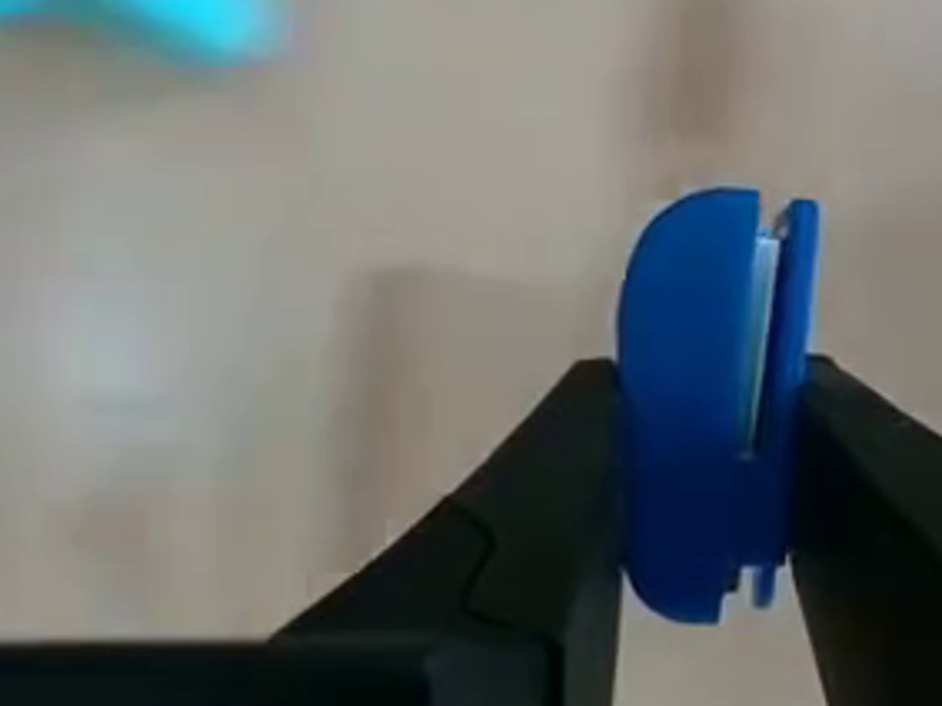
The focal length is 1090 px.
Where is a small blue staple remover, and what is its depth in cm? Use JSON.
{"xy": [717, 404], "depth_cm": 9.7}
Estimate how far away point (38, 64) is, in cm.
17.2
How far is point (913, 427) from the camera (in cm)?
8.8
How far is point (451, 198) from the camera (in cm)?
19.1
